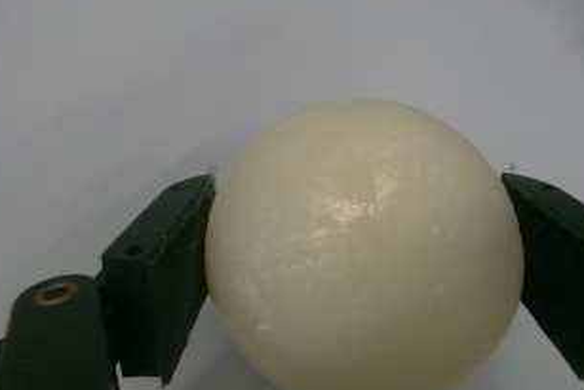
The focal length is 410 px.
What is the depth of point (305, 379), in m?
0.071
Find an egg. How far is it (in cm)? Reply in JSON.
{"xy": [366, 255], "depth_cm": 7.2}
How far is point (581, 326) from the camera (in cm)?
7.2
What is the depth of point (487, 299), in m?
0.075
